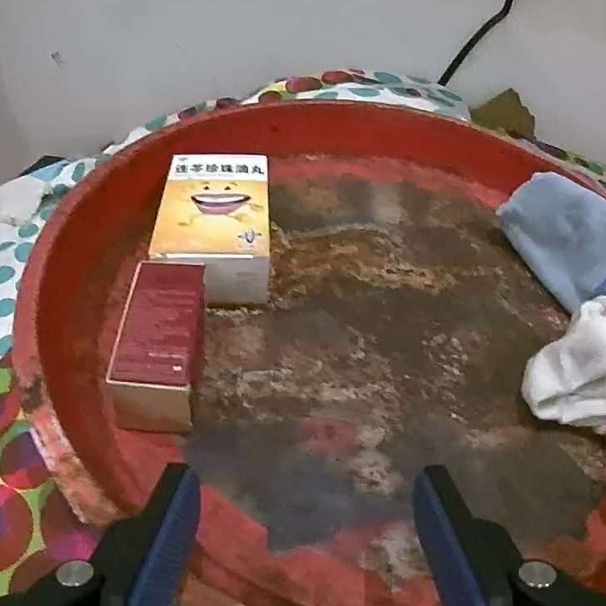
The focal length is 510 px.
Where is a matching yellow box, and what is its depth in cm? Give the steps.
Position in the image: (213, 222)
Edge pixels: (153, 229), (269, 229)
Size in the image = 269 - 153 = 116 px
Real size ≈ 5.0 cm
Depth = focal length · real size / size in the image = 510 · 5.0 / 116 = 22.0 cm
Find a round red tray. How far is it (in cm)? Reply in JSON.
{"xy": [398, 331], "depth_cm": 22.4}
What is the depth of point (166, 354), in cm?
16.5
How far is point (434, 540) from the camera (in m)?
0.10
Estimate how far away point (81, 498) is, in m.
0.12
